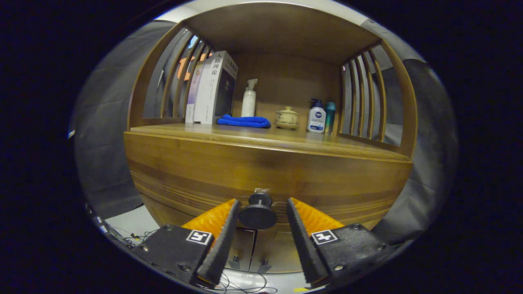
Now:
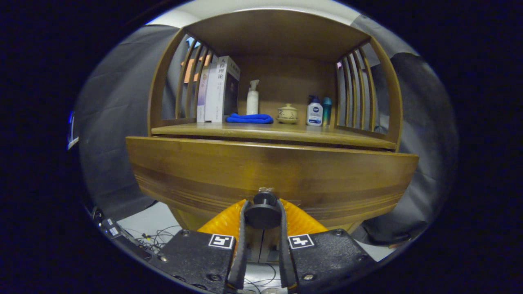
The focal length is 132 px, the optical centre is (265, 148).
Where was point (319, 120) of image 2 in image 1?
[321, 126]
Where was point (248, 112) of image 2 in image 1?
[243, 114]
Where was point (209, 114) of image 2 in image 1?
[198, 115]
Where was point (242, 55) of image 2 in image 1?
[242, 53]
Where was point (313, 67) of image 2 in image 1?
[317, 69]
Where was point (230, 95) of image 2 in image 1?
[224, 94]
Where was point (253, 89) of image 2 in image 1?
[250, 88]
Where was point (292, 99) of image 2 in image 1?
[292, 102]
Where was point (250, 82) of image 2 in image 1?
[247, 81]
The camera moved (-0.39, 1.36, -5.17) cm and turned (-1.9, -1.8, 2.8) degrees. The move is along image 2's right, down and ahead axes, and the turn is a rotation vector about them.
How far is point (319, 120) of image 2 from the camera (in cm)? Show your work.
Same point in image 1: (321, 126)
Lens distortion: too large to triangulate
Depth ≈ 47.2 cm
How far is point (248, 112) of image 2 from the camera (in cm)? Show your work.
Same point in image 1: (243, 114)
Lens distortion: too large to triangulate
Depth ≈ 46.2 cm
